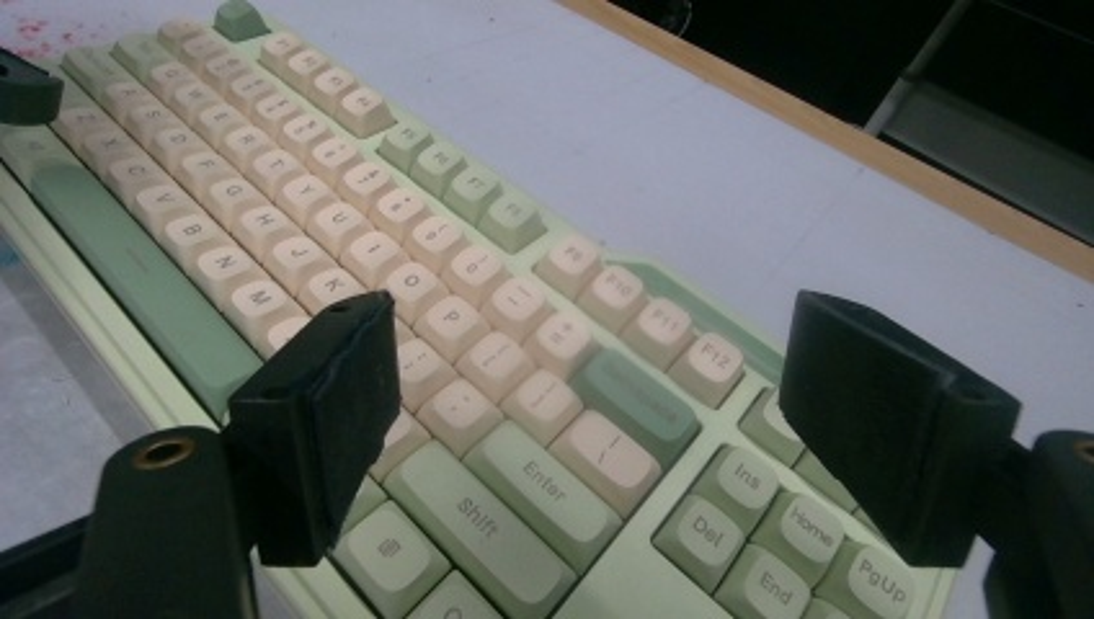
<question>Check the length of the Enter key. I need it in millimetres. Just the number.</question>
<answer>40</answer>
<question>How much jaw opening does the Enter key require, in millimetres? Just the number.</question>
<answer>16</answer>
